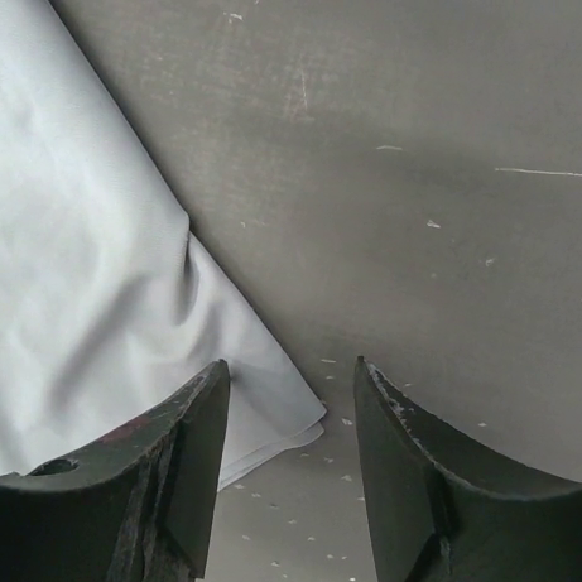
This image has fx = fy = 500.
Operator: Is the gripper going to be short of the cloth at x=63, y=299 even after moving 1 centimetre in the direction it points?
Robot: yes
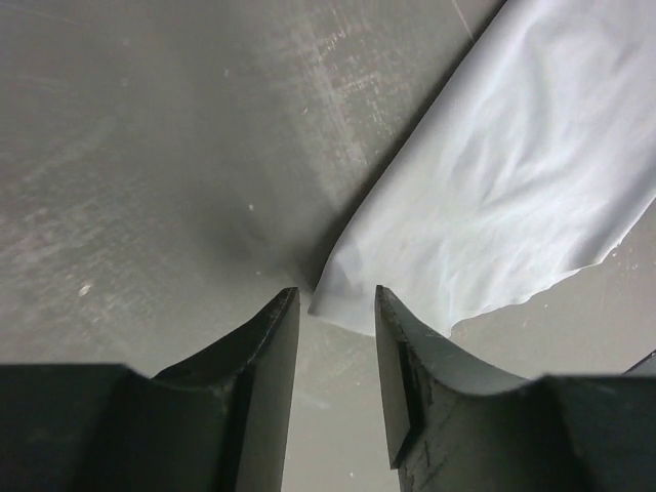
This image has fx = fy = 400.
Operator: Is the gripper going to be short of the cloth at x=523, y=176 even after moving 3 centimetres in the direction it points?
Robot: yes
